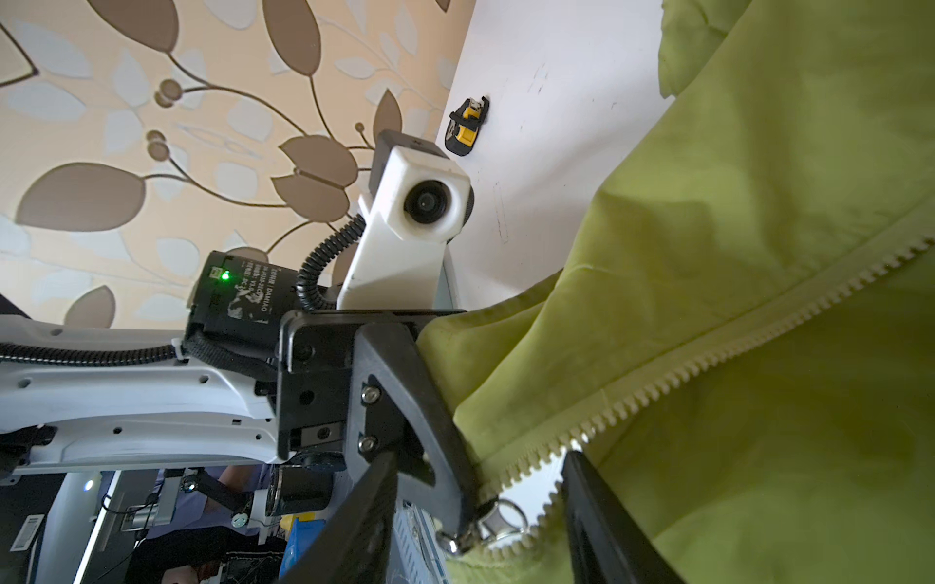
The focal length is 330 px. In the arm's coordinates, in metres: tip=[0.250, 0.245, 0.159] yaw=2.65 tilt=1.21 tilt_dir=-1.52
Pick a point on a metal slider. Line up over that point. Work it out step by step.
Metal slider: pixel (493, 513)
Going straight down, the gripper lands at: (490, 470)
Offset right in the image ≈ -0.010 m
Offset up in the image ≈ -0.012 m
Image right, in the arm's axes = (cos(yaw), sin(yaw)) = (cos(2.65), sin(2.65)) = (-0.882, 0.472)
Image up, in the arm's axes = (-sin(yaw), cos(yaw)) = (-0.472, -0.882)
Move = offset right · image right + offset up · image up = -0.010 · (-0.882, 0.472) + (-0.012) · (-0.472, -0.882) = (0.014, 0.006) m
Target = tip + move = (0.250, 0.245) + (0.014, 0.006) = (0.264, 0.251) m
Distance to move = √(0.014² + 0.006²) = 0.015 m
Lined up to begin with (within 0.02 m)? 0.015 < 0.02, so yes
